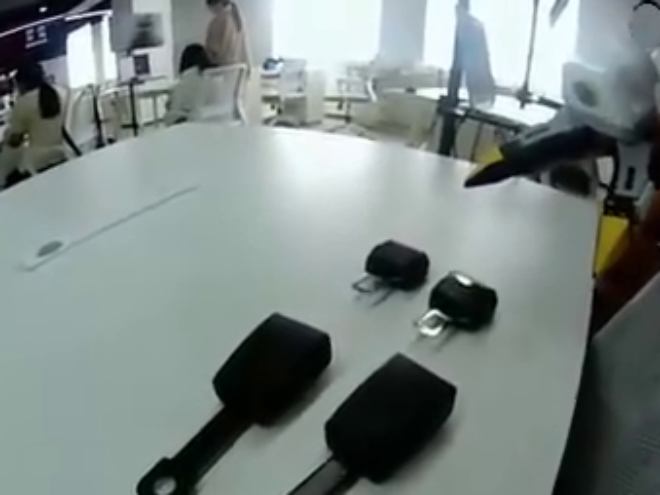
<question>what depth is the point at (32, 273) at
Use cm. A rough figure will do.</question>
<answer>~38 cm</answer>
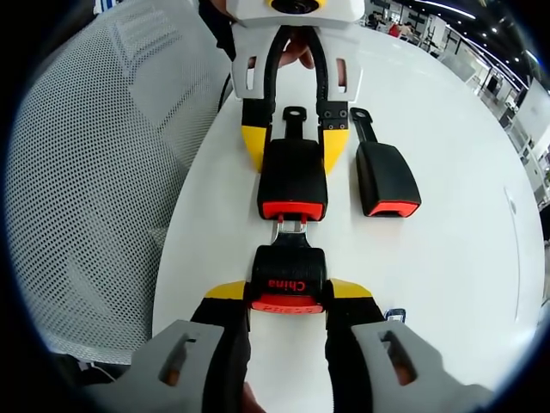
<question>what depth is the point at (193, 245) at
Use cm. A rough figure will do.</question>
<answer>~14 cm</answer>
